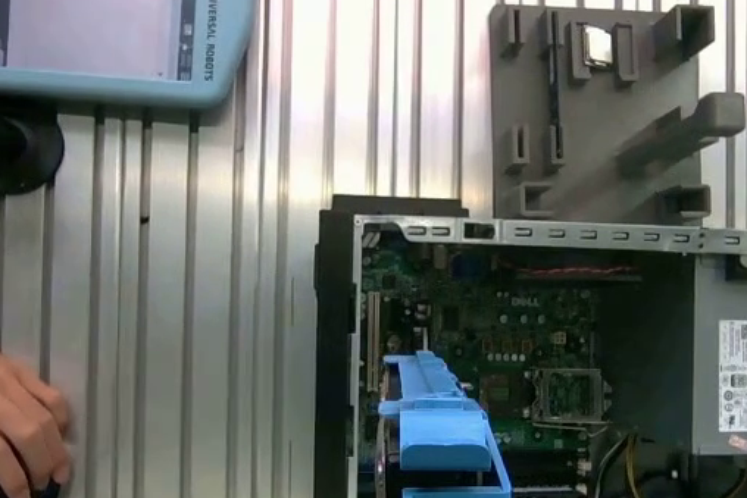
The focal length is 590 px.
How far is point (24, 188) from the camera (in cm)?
49.7
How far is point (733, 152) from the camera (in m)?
0.580
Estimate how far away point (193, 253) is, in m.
0.518
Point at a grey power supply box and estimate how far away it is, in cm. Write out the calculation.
Pixel: (743, 365)
Endpoints: (702, 254), (702, 454)
Apparent size = 454 − 254 = 200 px
Real size ≈ 13.8 cm
Depth = focal length × real size ÷ apparent size = 590 × 13.8 ÷ 200 = 40.7 cm
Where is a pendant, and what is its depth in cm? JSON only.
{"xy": [87, 25], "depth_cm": 48.1}
